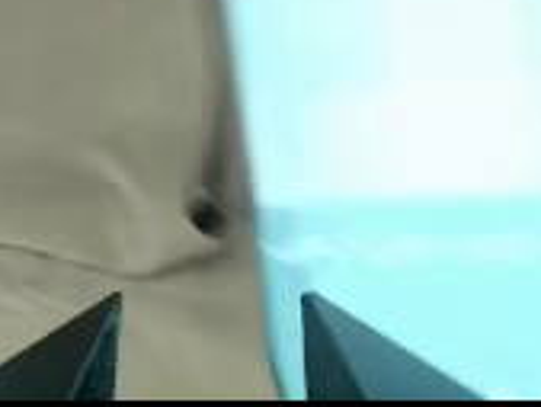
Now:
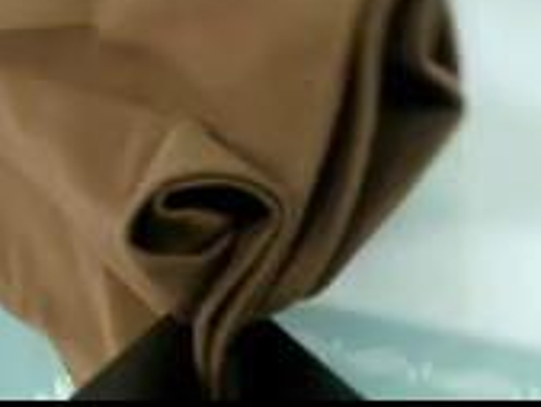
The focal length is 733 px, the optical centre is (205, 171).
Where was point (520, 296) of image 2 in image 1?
[253, 157]
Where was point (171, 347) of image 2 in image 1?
on the gripper
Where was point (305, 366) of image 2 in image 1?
on the gripper
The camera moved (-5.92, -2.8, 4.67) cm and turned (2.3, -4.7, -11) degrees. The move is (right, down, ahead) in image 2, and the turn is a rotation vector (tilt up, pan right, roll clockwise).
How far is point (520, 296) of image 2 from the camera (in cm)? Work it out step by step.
Same point in image 1: (253, 157)
Lens distortion: small
Corrected for the turn = (253, 157) rotated by (-2.3, 4.7, 11) degrees = (312, 202)
Parallax in x = 312 - 520 = -208 px
Pixels from centre = 312 - 205 = 107 px
Depth = (focal length * move right - pixels from centre * move ahead) / parallax = (733 * (-5.92) - 107 * 4.67) / (-208) = (-4339.36 - 499.69) / (-208) = -4839.05 / (-208) = 23.3 cm
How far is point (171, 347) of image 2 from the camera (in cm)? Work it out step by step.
Same point in image 1: it moves with the camera, so can't triangulate
Estimated depth ≈ 15.3 cm
